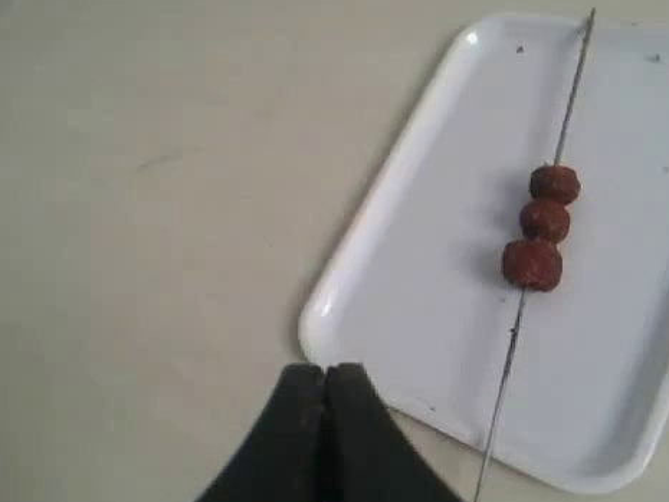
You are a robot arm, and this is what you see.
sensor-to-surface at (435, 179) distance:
43.9cm
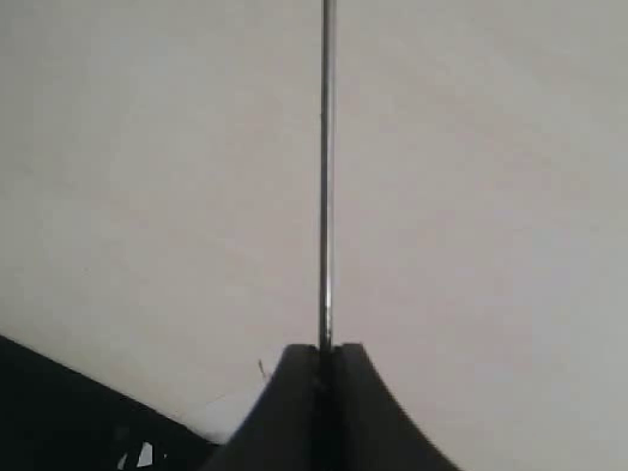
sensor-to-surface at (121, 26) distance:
22.3cm
